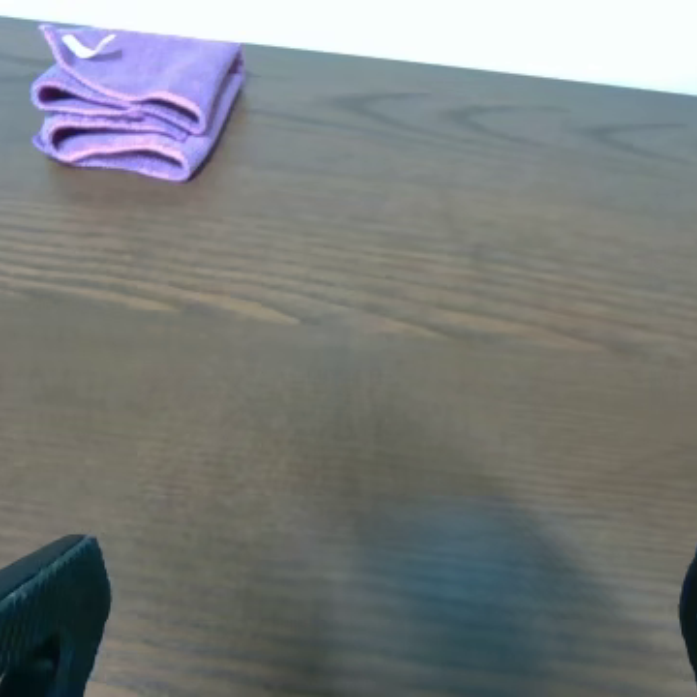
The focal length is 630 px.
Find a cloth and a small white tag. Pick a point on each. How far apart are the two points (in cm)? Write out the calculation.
Cloth: pixel (134, 95), depth ≈ 38.5 cm
Small white tag: pixel (72, 45), depth ≈ 43.0 cm
Offset across the image ≈ 8.2 cm
Depth offset = 43.0 - 38.5 = 4.5 cm
Distance = sqrt(offset across the image^2 + depth offset^2) = sqrt(8.2^2 + 4.5^2) = 9.4 cm
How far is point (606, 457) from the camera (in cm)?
28.1
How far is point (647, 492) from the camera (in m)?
0.27
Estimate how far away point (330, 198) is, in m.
0.40
